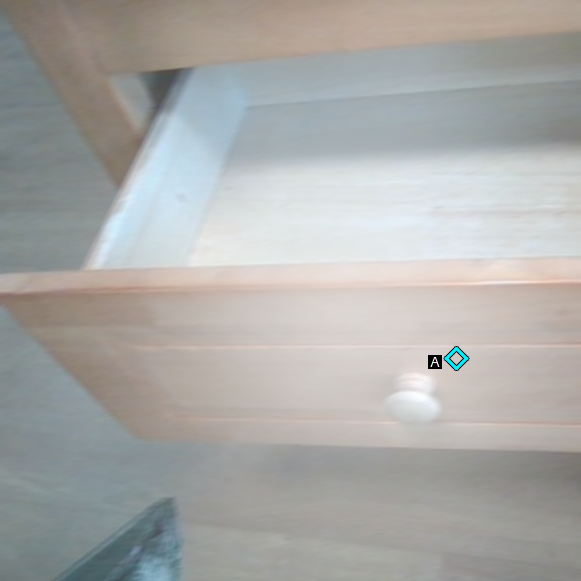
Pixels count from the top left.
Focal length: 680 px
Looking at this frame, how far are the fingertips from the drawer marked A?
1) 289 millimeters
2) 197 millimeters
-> 2)
